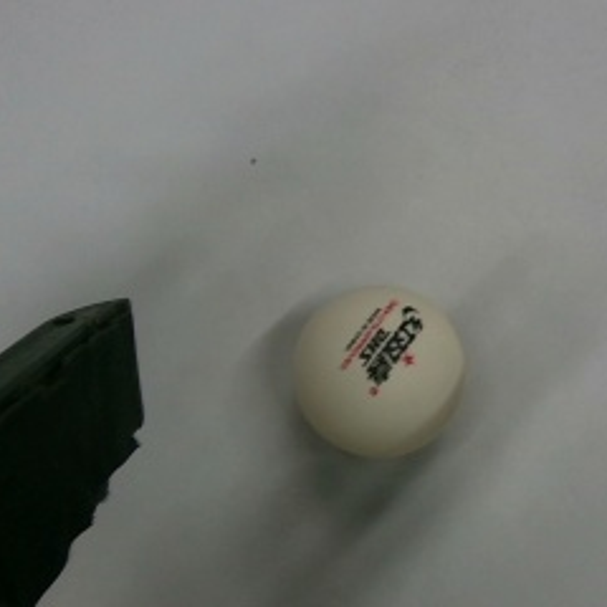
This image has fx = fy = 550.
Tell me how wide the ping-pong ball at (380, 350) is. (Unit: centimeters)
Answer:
3.7
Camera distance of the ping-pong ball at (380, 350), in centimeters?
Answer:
11.2
